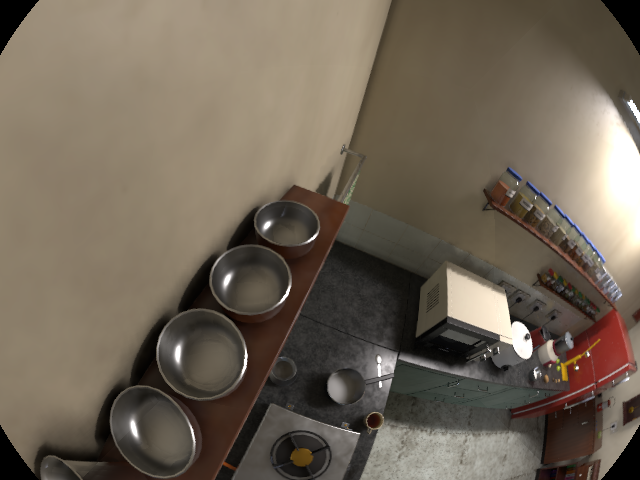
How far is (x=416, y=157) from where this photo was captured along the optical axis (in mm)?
836

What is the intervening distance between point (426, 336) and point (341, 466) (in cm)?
65.2

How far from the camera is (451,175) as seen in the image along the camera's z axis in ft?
2.690

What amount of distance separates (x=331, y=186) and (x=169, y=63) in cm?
85.2

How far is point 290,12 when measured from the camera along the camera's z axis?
0.490 ft

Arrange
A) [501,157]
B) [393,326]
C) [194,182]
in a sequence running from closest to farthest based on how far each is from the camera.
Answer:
[194,182], [501,157], [393,326]

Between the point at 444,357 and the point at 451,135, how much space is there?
103.9 centimetres

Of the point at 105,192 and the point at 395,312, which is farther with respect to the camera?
the point at 395,312

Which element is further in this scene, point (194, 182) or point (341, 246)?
point (341, 246)

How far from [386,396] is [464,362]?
20.11 inches

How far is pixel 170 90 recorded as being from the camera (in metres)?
0.101

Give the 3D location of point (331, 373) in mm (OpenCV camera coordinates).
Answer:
(47, 543, 795)

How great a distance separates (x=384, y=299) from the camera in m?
1.092

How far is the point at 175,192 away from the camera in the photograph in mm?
153

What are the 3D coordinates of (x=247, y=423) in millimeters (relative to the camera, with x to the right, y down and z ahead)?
(-265, 672, 590)

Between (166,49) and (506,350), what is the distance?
1.520 metres

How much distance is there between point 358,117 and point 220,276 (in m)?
0.840

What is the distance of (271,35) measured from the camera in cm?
15.3

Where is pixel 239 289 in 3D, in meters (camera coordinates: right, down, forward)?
(-0.098, 0.060, 0.254)

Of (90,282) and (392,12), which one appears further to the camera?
(392,12)

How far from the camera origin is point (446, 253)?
1.082 metres

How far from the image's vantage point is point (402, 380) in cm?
111.4

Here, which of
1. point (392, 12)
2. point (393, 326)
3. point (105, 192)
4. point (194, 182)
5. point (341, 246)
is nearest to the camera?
point (105, 192)
